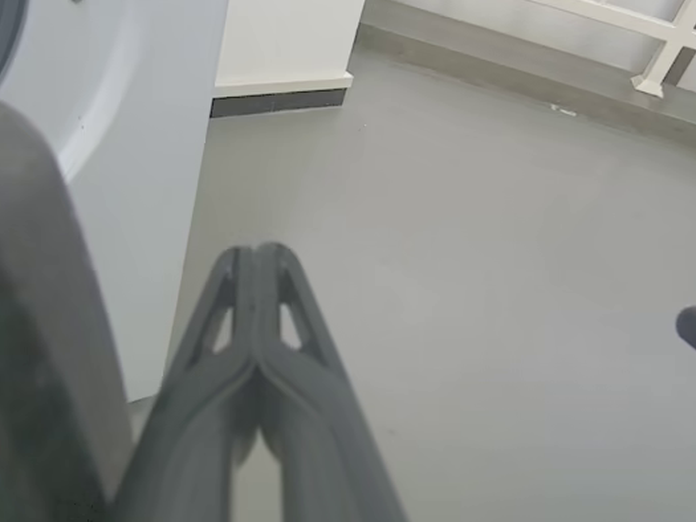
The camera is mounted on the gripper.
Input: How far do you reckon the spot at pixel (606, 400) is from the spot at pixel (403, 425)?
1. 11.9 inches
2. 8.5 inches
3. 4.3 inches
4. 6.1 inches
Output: 1
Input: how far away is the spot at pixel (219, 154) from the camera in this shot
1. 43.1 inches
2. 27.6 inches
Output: 1
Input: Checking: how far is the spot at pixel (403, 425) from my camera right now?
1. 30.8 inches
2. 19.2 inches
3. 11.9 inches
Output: 1
